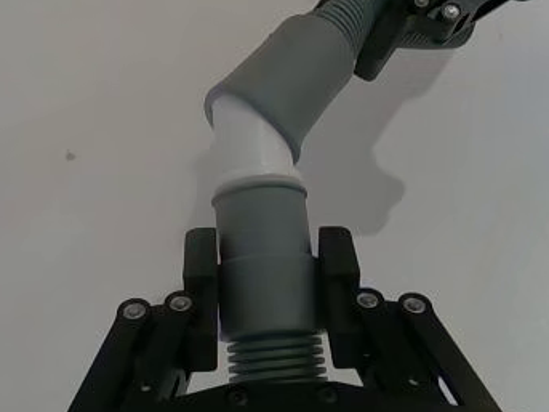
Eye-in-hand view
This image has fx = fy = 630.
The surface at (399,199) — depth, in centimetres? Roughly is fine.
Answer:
approx. 29 centimetres
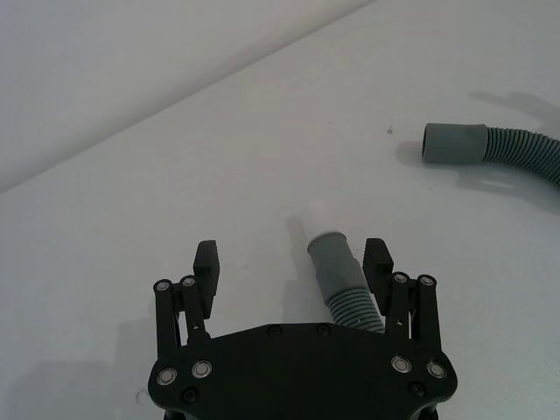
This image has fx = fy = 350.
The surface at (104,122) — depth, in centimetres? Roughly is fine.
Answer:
approx. 36 centimetres
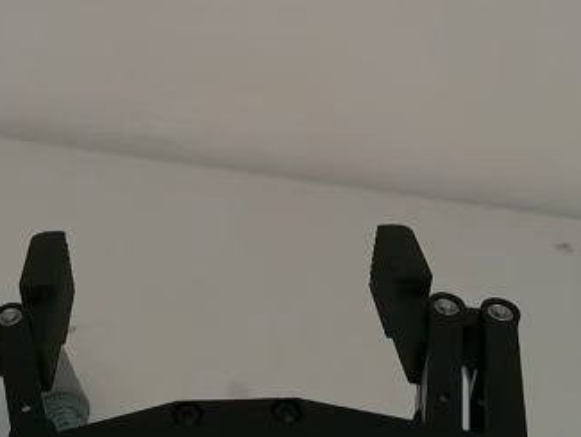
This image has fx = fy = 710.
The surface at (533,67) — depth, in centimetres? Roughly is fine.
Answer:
approx. 39 centimetres
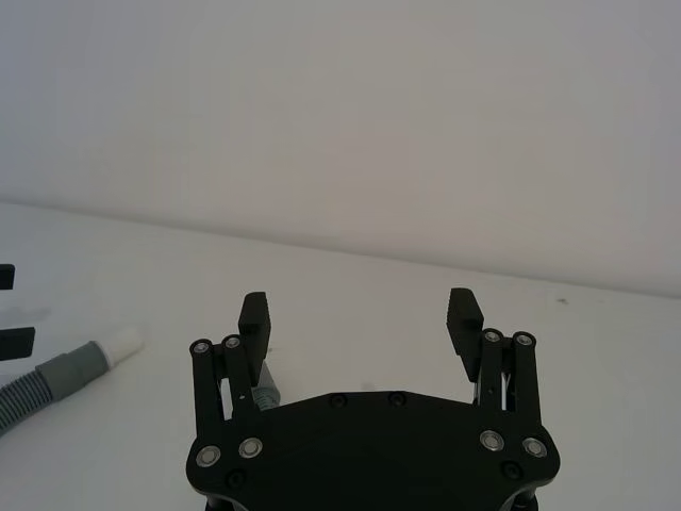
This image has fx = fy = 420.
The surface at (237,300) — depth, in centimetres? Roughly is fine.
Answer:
approx. 36 centimetres
